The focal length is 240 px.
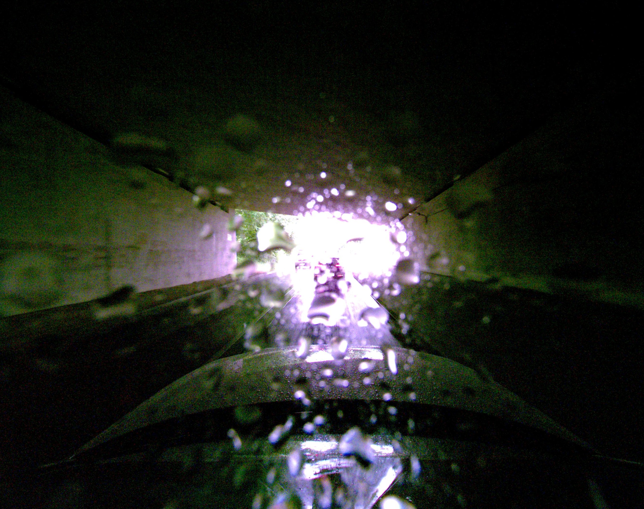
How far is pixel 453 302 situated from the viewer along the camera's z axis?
6.45m

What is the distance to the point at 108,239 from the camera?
8149 mm

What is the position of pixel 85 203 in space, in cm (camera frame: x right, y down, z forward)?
(-746, -151, 745)

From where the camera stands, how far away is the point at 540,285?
7444 mm

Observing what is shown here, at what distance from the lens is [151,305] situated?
6967 millimetres

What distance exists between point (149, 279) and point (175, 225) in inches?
118

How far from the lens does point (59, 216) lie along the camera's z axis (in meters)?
6.71

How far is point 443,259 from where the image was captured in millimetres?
13740

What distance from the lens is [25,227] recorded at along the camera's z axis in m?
5.95

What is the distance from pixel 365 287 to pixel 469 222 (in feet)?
18.7

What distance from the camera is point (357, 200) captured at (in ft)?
54.7

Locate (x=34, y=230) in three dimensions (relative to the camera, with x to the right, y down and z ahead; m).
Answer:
(-7.42, -0.57, 6.13)

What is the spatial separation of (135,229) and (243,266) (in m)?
13.4

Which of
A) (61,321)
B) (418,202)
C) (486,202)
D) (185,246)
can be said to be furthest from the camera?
(418,202)

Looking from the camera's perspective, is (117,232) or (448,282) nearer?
(117,232)

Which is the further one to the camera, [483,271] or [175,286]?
[175,286]

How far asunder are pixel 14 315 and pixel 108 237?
126 inches

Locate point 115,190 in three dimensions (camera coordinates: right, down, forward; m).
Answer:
(-7.50, -2.19, 8.56)

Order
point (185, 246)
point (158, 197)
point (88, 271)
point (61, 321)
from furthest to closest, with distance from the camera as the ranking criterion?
1. point (185, 246)
2. point (158, 197)
3. point (88, 271)
4. point (61, 321)

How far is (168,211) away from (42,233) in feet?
17.3

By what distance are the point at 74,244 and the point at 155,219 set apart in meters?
3.58

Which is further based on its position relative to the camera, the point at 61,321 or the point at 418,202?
the point at 418,202

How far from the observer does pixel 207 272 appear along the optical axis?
1479 cm
